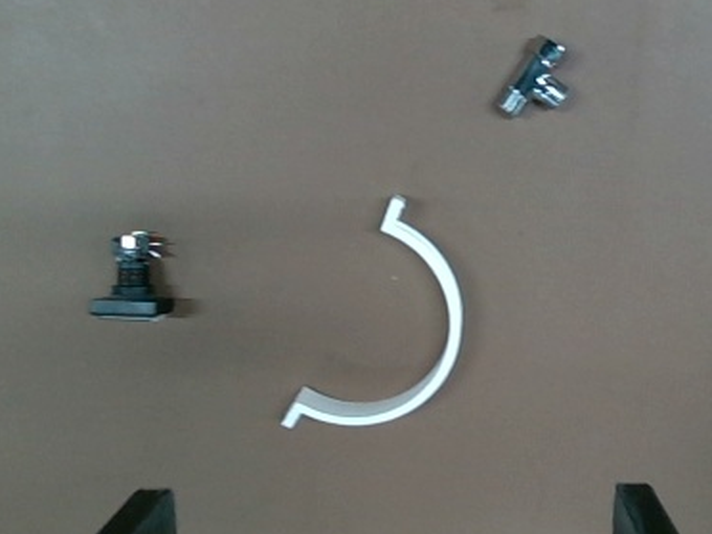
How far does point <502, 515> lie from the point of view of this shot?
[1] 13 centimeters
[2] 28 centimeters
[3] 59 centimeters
3
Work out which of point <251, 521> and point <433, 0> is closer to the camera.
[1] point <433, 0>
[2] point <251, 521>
1
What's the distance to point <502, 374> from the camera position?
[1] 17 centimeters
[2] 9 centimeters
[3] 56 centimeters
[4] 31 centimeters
3
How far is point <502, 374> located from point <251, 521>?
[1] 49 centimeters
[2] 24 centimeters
2
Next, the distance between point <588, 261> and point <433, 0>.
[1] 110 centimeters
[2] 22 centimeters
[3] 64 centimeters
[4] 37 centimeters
2
